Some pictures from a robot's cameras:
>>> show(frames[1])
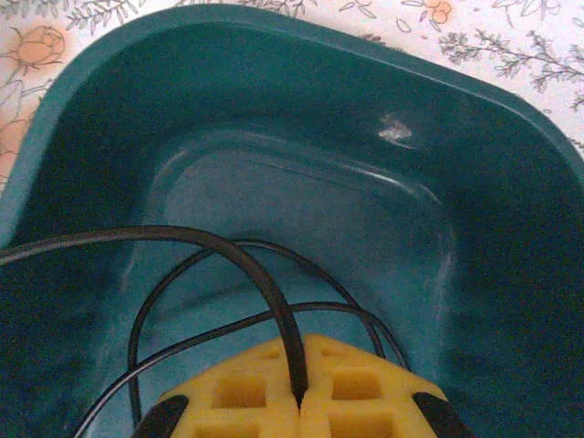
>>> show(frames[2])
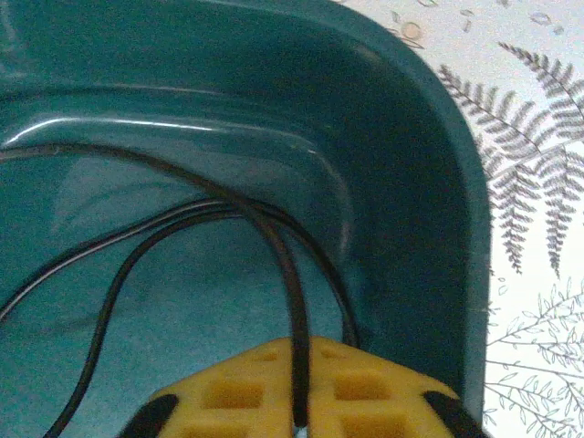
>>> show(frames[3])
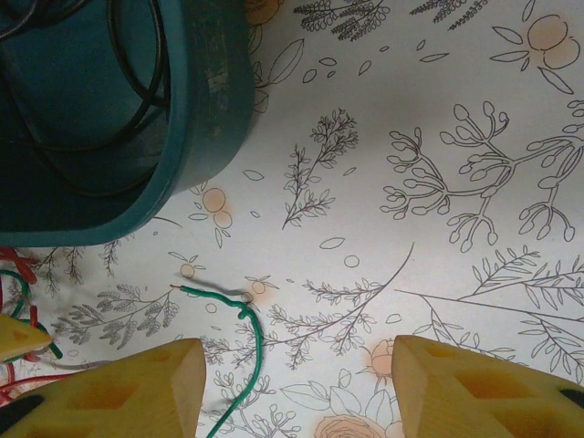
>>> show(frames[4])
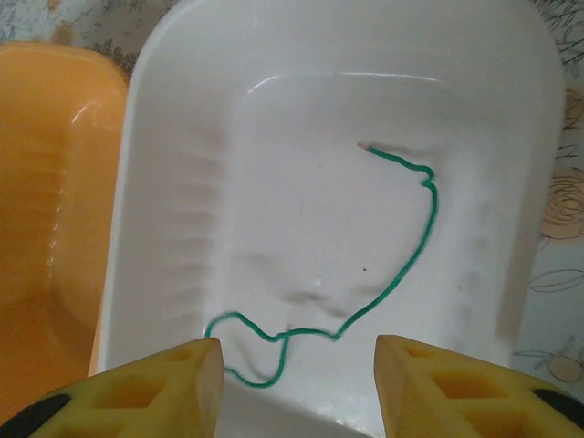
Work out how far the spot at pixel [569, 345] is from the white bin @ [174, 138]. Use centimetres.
19.9 centimetres
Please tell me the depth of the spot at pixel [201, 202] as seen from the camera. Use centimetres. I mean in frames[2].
13.0 centimetres
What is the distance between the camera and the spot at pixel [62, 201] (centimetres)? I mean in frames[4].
28.7 centimetres
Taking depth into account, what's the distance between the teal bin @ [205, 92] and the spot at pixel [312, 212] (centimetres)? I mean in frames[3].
7.2 centimetres
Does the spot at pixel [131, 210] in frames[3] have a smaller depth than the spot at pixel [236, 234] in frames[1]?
yes
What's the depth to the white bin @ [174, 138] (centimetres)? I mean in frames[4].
17.7 centimetres
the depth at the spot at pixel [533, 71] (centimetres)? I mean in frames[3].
11.4 centimetres
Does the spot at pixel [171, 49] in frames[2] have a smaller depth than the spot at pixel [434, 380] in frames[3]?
no
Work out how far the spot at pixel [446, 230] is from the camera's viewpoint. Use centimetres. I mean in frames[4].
16.1 centimetres
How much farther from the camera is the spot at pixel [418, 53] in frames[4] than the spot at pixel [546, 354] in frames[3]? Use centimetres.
2.9 centimetres
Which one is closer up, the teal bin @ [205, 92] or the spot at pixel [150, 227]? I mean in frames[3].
the teal bin @ [205, 92]
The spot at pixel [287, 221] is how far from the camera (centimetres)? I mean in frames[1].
15.4 centimetres
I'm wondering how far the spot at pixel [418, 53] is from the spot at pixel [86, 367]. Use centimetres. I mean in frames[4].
31.8 centimetres
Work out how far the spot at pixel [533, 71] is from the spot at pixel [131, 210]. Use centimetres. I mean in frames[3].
13.1 centimetres
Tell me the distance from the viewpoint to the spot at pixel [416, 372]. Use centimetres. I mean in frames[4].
7.0 centimetres
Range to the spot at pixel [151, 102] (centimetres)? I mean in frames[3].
15.8 centimetres
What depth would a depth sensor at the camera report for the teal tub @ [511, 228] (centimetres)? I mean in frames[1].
13.2 centimetres
